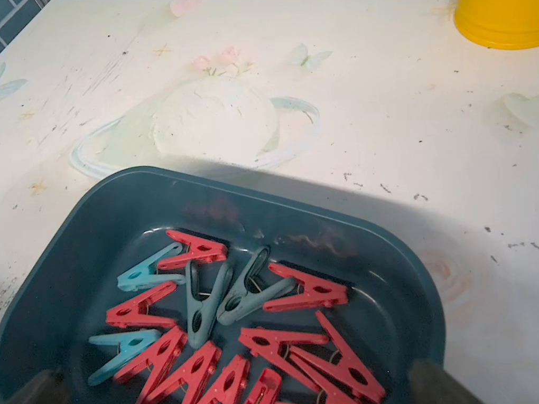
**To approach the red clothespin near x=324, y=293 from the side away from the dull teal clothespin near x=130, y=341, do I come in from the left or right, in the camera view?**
right

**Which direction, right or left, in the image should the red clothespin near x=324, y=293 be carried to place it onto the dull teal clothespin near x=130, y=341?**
left

